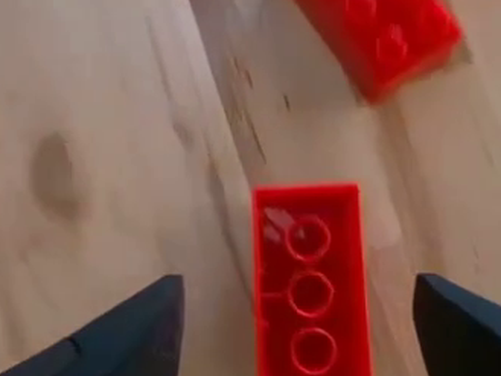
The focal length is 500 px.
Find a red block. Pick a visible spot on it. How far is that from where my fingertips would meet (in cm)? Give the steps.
Where the fingertips would meet: at (306, 295), depth: about 10.9 cm
Red block: at (311, 289), depth: about 14.3 cm
Ahead = object depth - fingertip depth = 14.3 - 10.9 = 3.4 cm
Right of the fingertips: about 0.5 cm
Down from the fingertips: about 0.4 cm
Straight-line distance = sqrt(ahead^2 + right^2 + down^2) = sqrt(3.4^2 + 0.5^2 + 0.4^2) = 3.5 cm
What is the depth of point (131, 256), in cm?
16.9
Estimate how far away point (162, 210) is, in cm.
17.0
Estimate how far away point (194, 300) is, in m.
0.165
